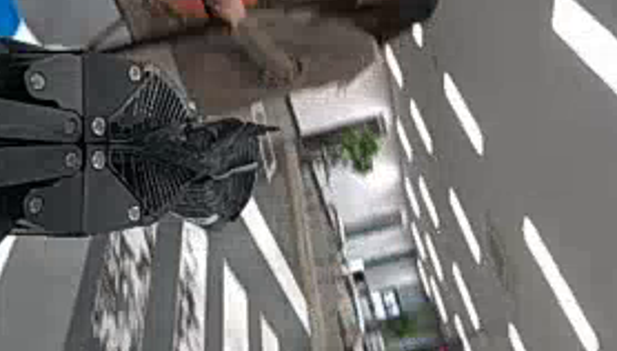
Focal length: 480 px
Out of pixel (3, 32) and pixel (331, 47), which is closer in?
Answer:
I'd say pixel (3, 32).
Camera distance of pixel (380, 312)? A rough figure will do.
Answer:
8.5 m.
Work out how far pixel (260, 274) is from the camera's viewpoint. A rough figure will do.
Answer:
Estimated at 5.0 m.
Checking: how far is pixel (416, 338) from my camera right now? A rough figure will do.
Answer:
8.3 m, roughly.
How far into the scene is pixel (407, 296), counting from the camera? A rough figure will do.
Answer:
It's about 8.4 m away.
